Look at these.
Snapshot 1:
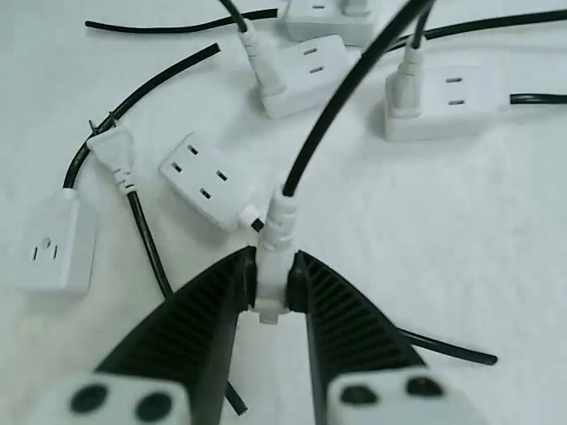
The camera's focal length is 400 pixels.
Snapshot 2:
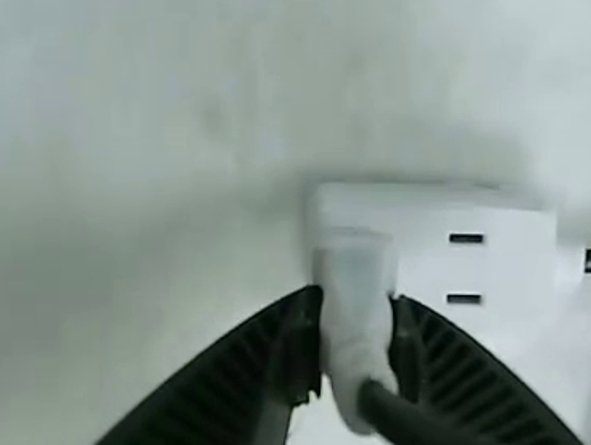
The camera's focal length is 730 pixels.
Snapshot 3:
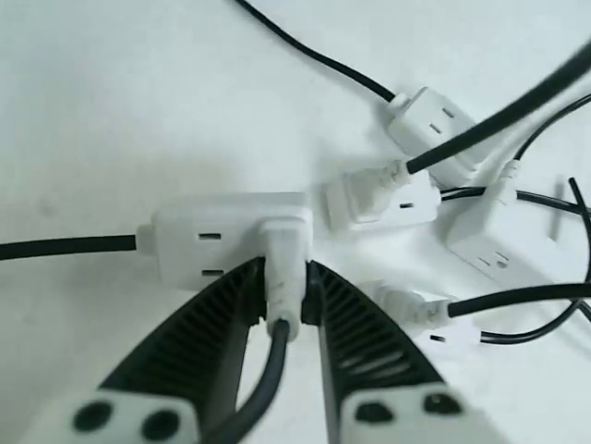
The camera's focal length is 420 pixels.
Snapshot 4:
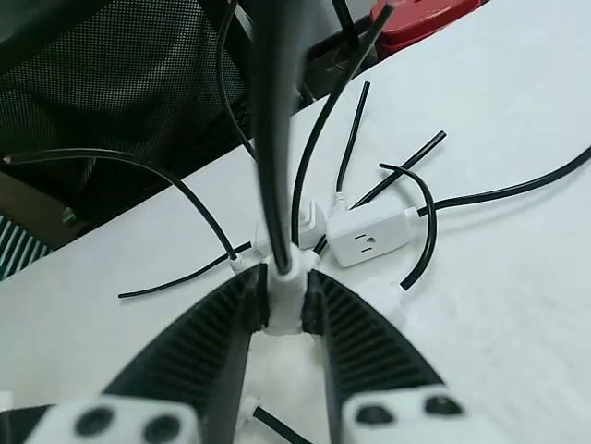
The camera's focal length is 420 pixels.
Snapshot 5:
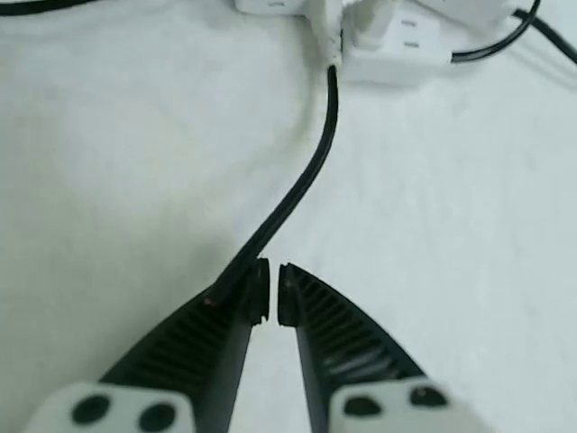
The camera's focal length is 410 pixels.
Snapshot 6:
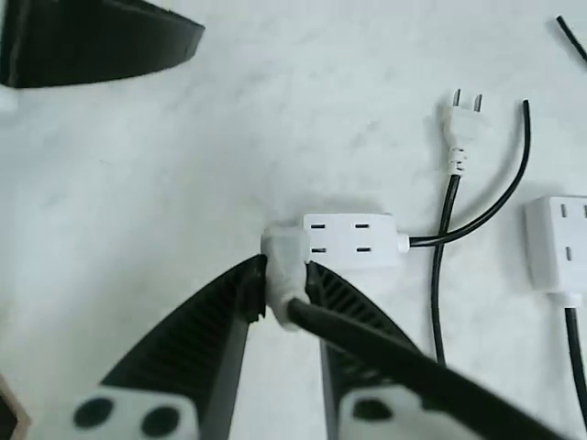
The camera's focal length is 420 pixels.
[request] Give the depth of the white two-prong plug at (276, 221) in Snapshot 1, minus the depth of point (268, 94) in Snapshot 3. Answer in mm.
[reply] -99 millimetres
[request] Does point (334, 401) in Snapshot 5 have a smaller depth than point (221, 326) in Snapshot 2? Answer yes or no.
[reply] yes
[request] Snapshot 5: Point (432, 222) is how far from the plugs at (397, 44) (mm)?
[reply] 82 millimetres
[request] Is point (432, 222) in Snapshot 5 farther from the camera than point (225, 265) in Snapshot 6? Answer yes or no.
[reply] no
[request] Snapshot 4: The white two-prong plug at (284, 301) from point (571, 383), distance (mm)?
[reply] 142 millimetres
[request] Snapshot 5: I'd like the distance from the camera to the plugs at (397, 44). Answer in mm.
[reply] 187 millimetres
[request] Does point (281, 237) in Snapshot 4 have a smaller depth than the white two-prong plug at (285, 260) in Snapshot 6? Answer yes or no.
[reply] yes
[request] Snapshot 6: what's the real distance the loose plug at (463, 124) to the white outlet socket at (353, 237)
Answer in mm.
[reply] 104 millimetres
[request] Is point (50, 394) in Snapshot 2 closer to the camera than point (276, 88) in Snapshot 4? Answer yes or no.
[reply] no
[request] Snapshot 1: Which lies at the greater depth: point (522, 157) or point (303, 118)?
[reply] point (303, 118)
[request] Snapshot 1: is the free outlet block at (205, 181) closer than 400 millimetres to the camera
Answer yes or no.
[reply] yes
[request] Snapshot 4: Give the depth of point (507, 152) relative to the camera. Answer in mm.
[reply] 271 millimetres
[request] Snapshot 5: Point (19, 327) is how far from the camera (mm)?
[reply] 140 millimetres
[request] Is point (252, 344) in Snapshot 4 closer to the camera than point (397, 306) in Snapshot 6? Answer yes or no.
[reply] no
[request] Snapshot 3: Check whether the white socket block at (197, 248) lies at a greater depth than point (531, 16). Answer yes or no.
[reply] no
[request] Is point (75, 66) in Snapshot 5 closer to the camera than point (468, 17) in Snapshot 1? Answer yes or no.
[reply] yes
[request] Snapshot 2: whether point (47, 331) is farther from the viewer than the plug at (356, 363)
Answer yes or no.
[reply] yes
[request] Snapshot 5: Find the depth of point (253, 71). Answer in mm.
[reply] 187 millimetres
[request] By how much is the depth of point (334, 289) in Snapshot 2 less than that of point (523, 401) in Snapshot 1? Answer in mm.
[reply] 38 millimetres
